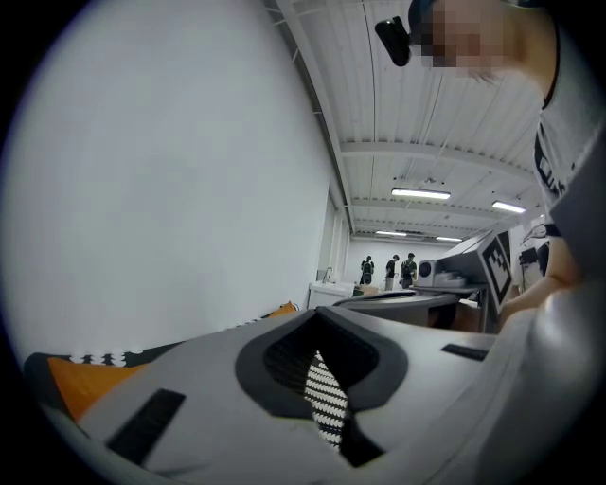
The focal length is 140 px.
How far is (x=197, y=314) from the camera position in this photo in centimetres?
49.1

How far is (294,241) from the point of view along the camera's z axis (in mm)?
1277

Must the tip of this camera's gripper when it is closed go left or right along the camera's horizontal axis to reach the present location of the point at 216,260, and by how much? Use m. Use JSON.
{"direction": "left", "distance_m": 0.423}

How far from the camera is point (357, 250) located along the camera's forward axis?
474.1 centimetres

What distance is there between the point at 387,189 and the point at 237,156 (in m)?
2.99

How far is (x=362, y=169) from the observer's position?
230.0 centimetres

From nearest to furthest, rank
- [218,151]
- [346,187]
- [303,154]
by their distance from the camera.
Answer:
[218,151] < [303,154] < [346,187]

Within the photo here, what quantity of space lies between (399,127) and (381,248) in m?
3.87

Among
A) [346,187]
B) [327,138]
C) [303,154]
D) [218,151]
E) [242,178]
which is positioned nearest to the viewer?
[218,151]

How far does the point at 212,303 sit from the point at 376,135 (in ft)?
8.09

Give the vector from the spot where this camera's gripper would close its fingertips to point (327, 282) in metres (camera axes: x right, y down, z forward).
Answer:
(0.291, 0.532, 1.897)

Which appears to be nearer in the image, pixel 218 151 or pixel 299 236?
pixel 218 151

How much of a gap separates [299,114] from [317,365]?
6.973ft

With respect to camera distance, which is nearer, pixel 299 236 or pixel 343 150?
pixel 299 236

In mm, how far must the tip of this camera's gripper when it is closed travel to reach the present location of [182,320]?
652

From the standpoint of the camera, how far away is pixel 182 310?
43.1 centimetres

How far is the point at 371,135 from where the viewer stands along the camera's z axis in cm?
160.5

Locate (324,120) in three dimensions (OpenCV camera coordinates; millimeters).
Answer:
(231, -1576, 1513)

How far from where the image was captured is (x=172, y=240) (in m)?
0.41

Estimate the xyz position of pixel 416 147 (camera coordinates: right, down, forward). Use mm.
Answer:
(1518, -1319, 1469)

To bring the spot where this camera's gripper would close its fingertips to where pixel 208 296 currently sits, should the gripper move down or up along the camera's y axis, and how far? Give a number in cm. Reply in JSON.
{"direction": "down", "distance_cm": 19.5}

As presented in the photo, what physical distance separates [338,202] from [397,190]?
1210 millimetres

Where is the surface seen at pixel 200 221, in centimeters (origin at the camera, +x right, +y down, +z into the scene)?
(-44.2, -8.8, 51.2)

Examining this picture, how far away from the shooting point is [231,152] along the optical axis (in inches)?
23.91

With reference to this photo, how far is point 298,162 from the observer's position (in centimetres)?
125.6

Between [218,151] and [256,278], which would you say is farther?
[256,278]

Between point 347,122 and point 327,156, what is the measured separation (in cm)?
59.5
